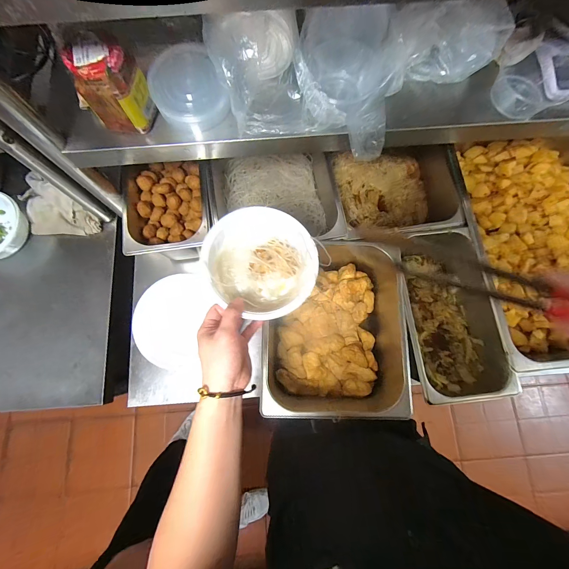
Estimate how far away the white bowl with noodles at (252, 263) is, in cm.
43.4
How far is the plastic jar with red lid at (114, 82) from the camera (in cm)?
38.5
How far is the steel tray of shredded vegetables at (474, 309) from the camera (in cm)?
56.0
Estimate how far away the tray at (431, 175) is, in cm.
63.4
